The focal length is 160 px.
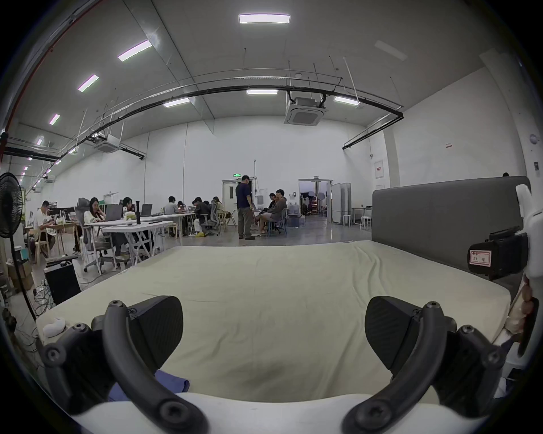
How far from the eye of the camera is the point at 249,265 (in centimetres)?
96.6

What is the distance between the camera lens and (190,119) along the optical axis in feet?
21.286

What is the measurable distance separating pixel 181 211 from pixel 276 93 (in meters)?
5.538

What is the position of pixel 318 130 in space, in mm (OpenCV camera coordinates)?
(2315, -4301, 7156)

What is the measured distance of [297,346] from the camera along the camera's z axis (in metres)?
0.328

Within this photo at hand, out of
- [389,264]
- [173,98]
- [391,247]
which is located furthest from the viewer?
[173,98]

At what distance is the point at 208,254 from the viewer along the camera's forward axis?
117.7 cm

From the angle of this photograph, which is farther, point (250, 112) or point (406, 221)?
point (250, 112)

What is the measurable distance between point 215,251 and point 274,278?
26.51 inches

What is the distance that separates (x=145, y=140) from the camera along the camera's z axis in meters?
6.604

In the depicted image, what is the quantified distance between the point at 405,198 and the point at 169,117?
29.459 ft

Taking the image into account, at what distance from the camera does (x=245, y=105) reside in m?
6.042

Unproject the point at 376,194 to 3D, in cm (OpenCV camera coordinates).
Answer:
(101.3, -22.1, 135.3)

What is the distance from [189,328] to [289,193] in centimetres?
714.3

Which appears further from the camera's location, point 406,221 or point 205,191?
point 205,191

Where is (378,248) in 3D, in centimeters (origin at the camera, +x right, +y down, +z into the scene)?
(89.1, 25.9, 114.9)

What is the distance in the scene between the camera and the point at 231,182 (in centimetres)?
712.0

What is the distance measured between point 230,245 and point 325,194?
19.725 feet

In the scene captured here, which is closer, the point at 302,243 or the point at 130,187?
the point at 302,243

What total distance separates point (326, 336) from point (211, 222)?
469.1 cm

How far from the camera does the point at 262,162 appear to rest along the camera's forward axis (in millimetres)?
7136

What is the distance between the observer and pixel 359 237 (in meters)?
4.016

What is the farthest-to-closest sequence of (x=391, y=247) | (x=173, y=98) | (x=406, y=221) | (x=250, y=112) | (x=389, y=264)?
(x=250, y=112) → (x=173, y=98) → (x=391, y=247) → (x=406, y=221) → (x=389, y=264)
